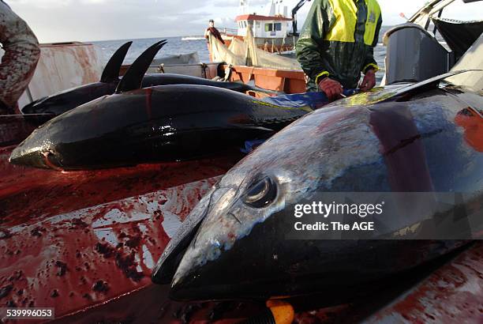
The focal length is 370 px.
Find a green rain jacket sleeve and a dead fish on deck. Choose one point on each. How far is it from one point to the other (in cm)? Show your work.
Green rain jacket sleeve: at (371, 52), depth ≈ 251.7 cm
Dead fish on deck: at (152, 126), depth ≈ 187.0 cm
Offset across the image ≈ 145.0 cm
Depth offset = 251.7 − 187.0 = 64.7 cm
Total distance = √(offset across the image² + depth offset²) = √(145.0² + 64.7²) = 158.8 cm
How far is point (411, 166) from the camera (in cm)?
133.0
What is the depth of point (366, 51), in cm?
247.5
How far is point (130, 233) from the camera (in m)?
1.55
